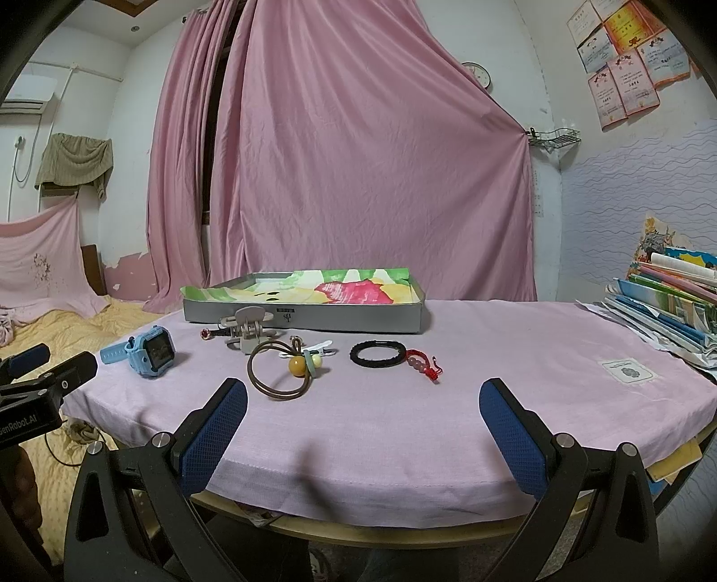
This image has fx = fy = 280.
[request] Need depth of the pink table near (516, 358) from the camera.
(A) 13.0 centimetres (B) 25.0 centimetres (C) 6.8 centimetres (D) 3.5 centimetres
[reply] B
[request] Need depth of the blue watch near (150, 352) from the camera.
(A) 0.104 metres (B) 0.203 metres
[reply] B
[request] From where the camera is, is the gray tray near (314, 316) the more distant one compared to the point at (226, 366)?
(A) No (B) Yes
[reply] B
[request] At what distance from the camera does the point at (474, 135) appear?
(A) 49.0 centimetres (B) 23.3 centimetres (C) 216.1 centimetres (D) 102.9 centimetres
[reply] D
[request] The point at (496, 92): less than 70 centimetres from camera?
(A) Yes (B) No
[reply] B
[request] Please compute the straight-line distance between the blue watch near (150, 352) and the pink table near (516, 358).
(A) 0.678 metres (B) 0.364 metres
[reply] B
